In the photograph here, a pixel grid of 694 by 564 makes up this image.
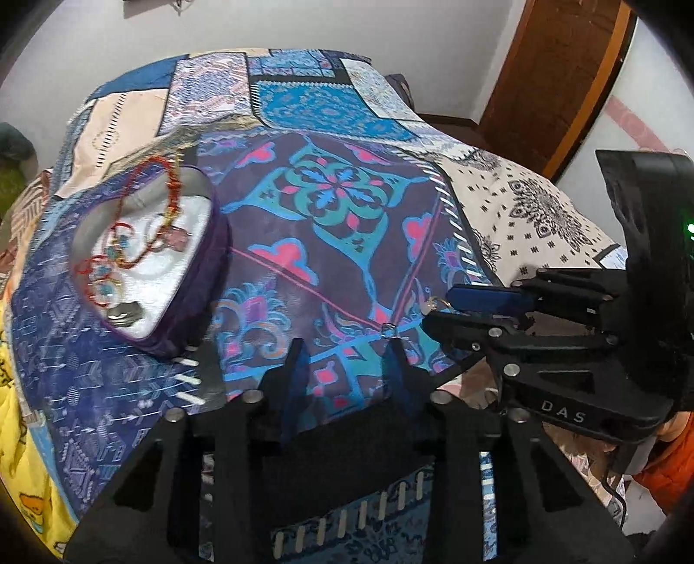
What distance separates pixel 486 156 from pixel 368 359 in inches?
11.48

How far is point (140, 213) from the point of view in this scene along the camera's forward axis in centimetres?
11.8

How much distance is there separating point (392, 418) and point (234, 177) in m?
0.173

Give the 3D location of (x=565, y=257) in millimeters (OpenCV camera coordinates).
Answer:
(177, -18, 163)

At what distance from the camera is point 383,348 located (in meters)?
0.142

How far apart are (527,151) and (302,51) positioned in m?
1.655

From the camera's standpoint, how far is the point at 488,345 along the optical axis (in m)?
0.112

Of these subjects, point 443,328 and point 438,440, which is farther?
point 443,328

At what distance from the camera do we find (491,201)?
0.723 ft

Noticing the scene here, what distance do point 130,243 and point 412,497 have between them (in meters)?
0.195

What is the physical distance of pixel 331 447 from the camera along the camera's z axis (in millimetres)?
104

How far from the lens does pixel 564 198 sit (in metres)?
0.248

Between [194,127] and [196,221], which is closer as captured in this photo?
[196,221]

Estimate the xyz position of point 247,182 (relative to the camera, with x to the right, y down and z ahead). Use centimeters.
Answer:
(-6.6, -6.4, 15.9)

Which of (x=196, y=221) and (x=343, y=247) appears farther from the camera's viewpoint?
(x=343, y=247)

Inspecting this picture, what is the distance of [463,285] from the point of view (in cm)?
16.4

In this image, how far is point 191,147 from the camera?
172 millimetres

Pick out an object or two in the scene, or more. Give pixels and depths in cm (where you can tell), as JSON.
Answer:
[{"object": "gold ring", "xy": [434, 304]}, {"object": "purple heart-shaped box", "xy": [143, 256], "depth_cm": 10.0}, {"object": "wooden door", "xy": [560, 83]}]
